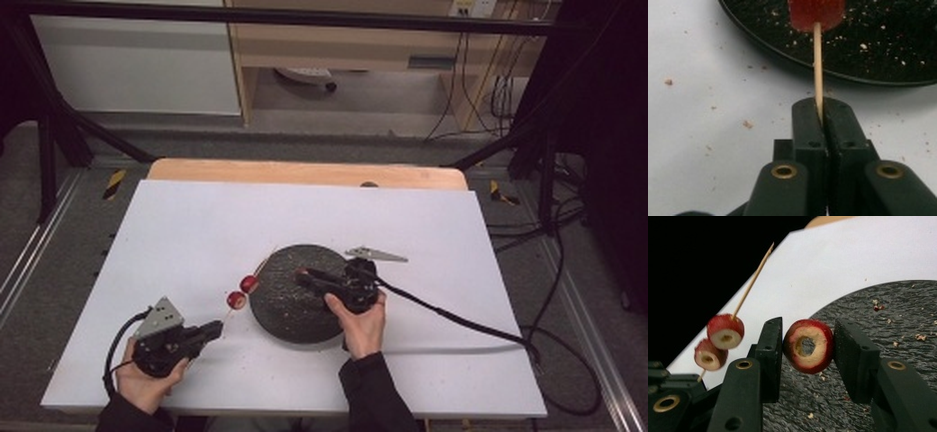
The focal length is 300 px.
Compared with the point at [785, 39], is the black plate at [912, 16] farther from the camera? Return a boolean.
True
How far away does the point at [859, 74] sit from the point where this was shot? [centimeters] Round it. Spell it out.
Eighteen centimetres.
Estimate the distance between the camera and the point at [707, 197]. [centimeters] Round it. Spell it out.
Fourteen centimetres.
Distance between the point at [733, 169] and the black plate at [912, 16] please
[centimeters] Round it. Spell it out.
Nineteen centimetres.
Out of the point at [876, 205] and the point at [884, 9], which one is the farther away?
The point at [884, 9].
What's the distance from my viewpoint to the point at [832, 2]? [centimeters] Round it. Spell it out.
Nine centimetres.
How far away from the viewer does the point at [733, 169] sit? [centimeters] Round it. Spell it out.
Fifteen centimetres.
